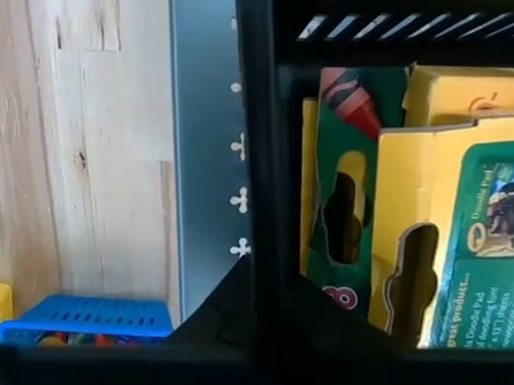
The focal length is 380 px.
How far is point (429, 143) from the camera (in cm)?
7.1
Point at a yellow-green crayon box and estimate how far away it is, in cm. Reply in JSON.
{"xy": [484, 179], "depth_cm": 7.5}
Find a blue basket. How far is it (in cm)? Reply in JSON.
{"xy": [66, 314], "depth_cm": 25.0}
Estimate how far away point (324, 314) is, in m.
0.069
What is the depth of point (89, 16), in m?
0.229
